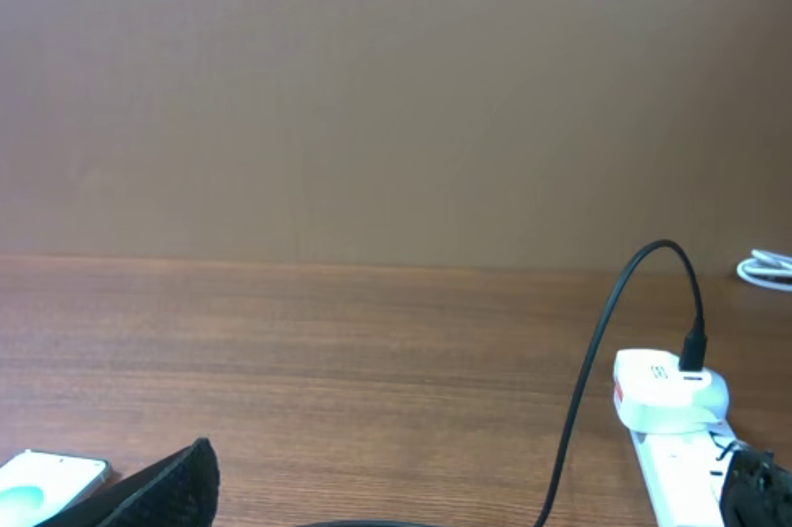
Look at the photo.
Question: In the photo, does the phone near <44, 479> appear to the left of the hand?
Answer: Yep

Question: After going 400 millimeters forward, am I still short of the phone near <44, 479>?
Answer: Nope

